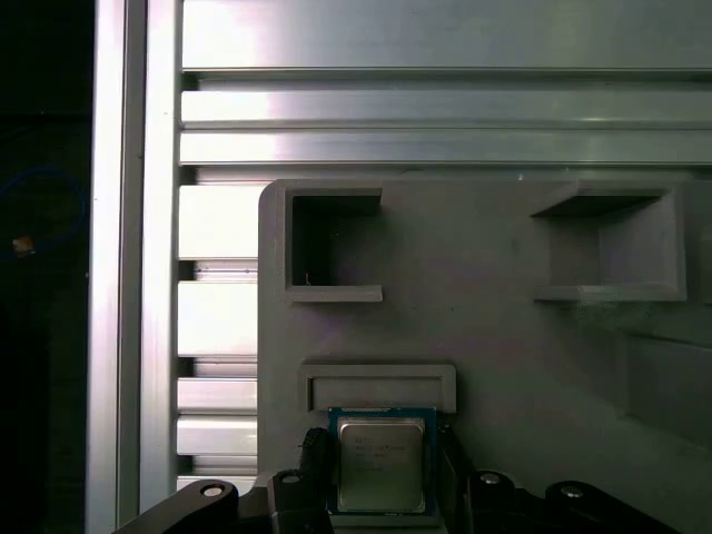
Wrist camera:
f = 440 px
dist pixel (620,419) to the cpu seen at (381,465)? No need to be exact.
Best guess: 10 centimeters.
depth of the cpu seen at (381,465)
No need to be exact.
I'd estimate 14 centimeters.
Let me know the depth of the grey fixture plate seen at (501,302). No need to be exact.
Its depth is about 17 centimeters.
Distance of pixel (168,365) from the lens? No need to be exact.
Looks like 18 centimeters.
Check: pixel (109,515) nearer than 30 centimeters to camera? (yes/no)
Yes.
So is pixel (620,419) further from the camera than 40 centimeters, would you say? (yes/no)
No.
